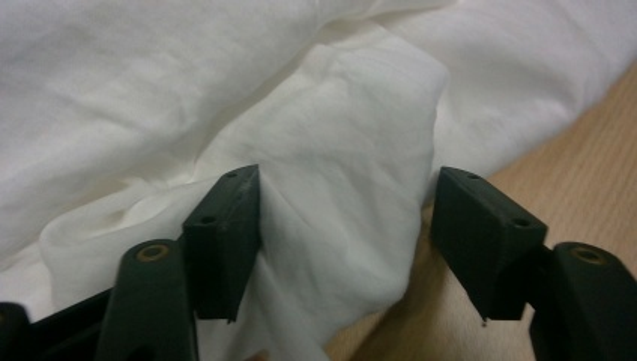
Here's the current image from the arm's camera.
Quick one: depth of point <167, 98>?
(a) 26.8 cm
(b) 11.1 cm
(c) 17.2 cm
(b) 11.1 cm
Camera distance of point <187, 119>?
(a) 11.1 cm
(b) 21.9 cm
(a) 11.1 cm
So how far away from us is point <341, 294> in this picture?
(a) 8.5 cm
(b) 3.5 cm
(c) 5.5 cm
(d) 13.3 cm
(a) 8.5 cm
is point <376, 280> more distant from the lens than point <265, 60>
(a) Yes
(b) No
(b) No
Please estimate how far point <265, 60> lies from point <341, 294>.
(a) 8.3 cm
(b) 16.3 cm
(a) 8.3 cm
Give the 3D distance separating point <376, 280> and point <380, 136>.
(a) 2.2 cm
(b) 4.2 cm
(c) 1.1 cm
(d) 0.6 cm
(b) 4.2 cm
